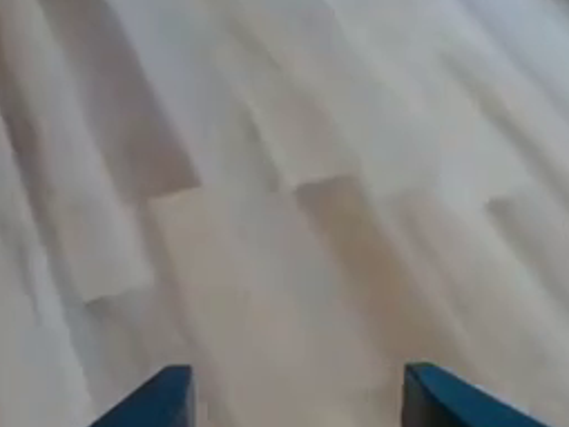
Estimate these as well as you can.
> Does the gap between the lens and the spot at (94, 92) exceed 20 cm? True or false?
True.
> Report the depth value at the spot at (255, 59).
Roughly 45.8 cm.
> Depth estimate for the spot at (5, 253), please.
Close to 34.6 cm.
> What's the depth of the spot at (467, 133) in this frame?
Its depth is about 43.6 cm.
